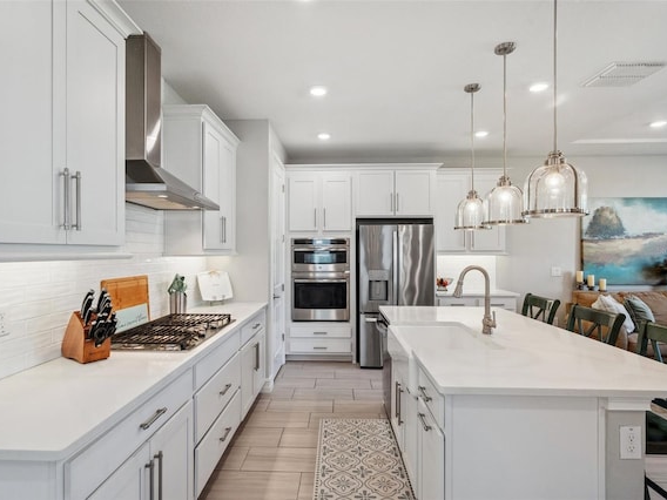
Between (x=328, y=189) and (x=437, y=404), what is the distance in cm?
364

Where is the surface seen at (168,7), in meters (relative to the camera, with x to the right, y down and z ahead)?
(-0.88, -1.29, 2.04)

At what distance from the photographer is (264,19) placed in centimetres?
216

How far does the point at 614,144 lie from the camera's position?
16.1 feet

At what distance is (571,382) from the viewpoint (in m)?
1.44

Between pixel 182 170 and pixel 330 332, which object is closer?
pixel 182 170

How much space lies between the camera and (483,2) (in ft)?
6.72

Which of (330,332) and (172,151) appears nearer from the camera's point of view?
(172,151)

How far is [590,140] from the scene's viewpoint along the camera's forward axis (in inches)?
189

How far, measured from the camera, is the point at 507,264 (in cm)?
539

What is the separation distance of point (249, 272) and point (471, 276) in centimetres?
315

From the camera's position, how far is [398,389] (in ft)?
8.32

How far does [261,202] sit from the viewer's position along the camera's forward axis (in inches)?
149

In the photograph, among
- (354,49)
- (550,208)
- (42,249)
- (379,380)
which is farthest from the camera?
(379,380)

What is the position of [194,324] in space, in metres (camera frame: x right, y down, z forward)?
(-0.89, 0.47, 2.44)

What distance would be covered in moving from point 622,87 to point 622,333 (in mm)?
2533

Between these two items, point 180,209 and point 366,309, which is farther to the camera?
point 366,309

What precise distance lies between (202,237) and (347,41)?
168 cm

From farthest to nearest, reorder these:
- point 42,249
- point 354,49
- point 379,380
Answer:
point 379,380 → point 354,49 → point 42,249

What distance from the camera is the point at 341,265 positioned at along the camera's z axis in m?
4.79

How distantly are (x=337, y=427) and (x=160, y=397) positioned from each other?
6.13ft

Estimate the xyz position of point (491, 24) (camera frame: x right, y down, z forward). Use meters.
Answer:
(0.90, -1.29, 2.23)

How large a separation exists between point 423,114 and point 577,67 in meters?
1.28
